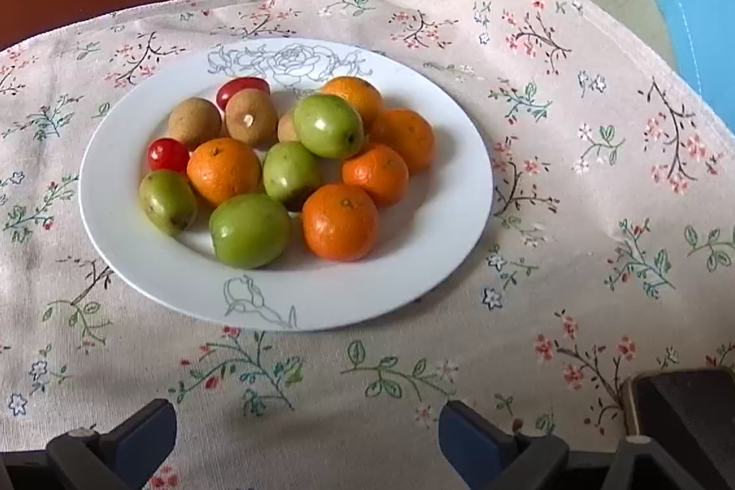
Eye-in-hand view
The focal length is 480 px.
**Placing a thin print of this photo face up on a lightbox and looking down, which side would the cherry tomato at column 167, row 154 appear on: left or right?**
Left.

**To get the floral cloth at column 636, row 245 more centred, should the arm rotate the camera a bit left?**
No.

